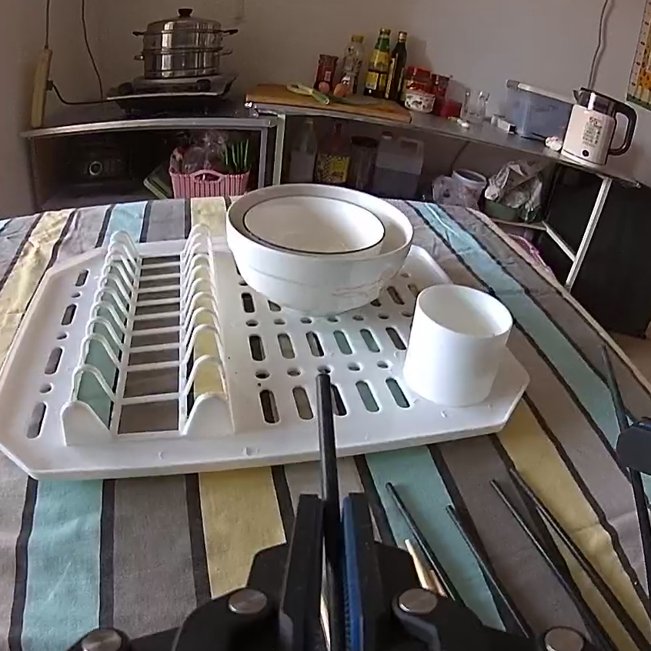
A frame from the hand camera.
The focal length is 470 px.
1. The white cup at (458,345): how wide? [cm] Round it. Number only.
7
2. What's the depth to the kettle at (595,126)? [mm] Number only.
1071
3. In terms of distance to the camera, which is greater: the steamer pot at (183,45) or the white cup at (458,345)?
steamer pot
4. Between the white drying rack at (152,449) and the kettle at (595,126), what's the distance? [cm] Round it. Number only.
143
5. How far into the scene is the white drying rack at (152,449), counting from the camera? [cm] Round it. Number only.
26
